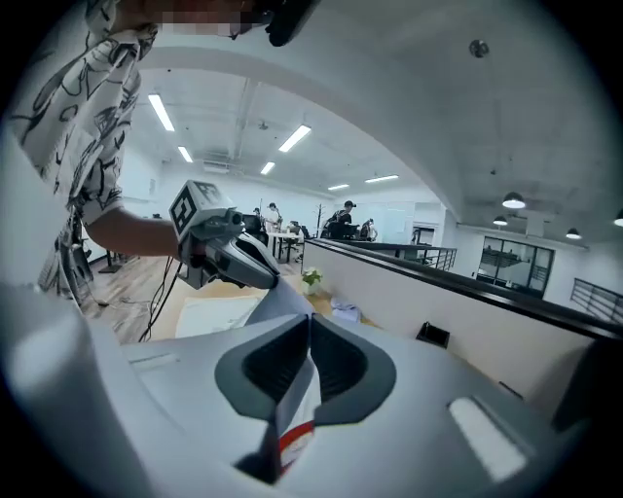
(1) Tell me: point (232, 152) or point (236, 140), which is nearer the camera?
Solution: Point (236, 140).
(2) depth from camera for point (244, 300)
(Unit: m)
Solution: Approx. 0.60 m.
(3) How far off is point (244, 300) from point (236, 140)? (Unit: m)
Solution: Approx. 4.72 m.
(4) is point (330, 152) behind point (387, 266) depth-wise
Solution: Yes.
